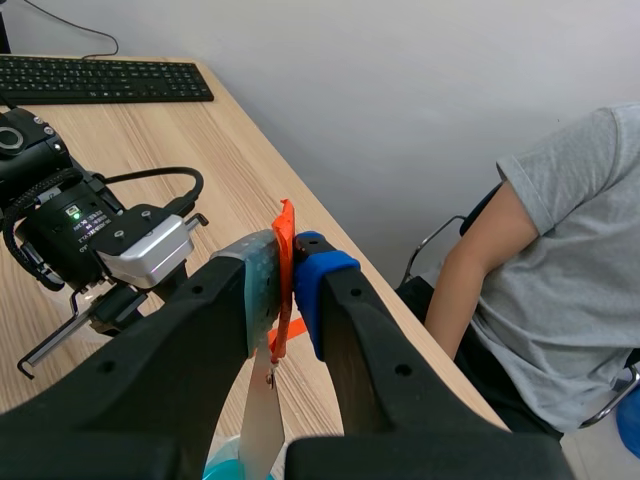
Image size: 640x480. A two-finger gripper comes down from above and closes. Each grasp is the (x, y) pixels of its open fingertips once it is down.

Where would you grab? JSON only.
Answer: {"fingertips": [[45, 338], [70, 374]]}

